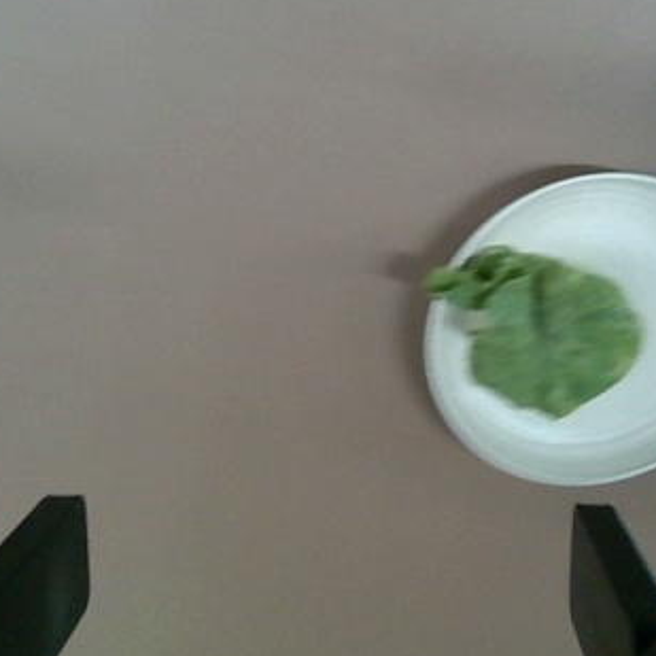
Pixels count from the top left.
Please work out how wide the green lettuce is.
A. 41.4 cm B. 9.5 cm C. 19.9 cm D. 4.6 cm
B.
